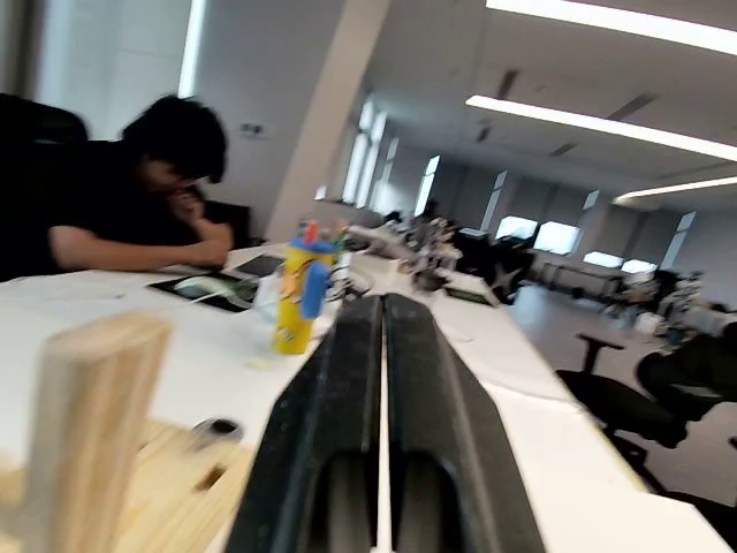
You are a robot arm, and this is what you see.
1. From where the camera sits, does the point at (223, 304) lie nearer than the point at (138, 168)?
Yes.
2. From the camera, how far is the point at (312, 274)? Tell me briefly.
I'd say 593 millimetres.
3. Estimate how far from the lens the point at (636, 487) is. Tell me briefly.
It's about 485 millimetres away.
4. Estimate depth: the point at (297, 320). Tell me briefly.
Close to 650 millimetres.
